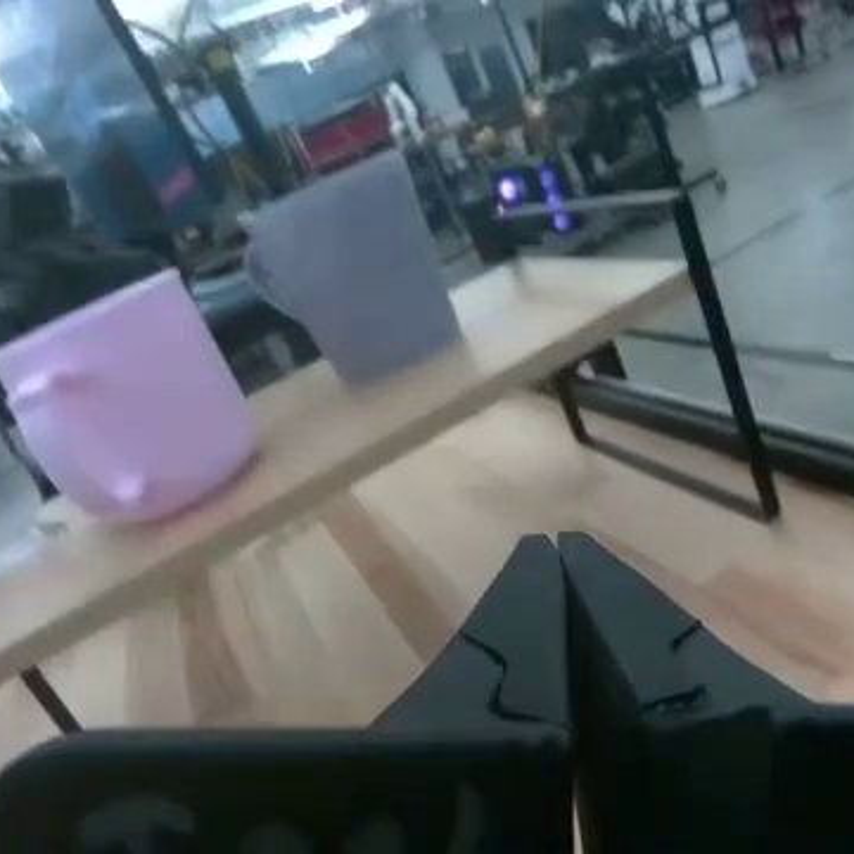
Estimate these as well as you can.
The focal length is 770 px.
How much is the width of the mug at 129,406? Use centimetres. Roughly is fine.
9 centimetres.
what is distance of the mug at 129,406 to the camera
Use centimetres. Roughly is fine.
31 centimetres.
